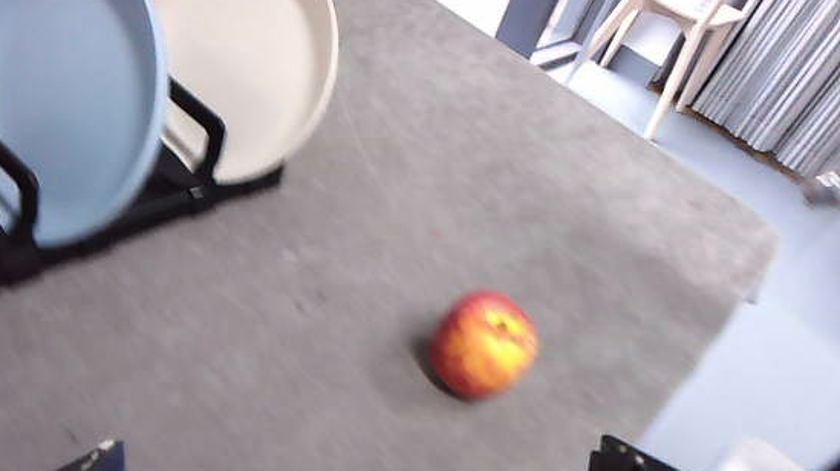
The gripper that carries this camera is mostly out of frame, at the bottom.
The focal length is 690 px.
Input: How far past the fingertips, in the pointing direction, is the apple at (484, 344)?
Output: Close to 33.8 centimetres.
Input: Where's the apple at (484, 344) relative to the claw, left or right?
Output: Right, that's it.
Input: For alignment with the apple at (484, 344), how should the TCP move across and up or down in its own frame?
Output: Move the gripper 8.6 centimetres to the right and 11.4 centimetres down.
